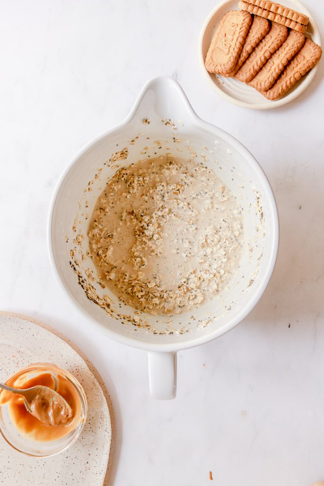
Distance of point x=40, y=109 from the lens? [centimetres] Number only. 67.4
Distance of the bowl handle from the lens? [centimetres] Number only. 55.6
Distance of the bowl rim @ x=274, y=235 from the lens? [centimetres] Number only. 55.3
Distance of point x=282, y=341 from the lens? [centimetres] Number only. 66.5
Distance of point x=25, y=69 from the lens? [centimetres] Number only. 67.7
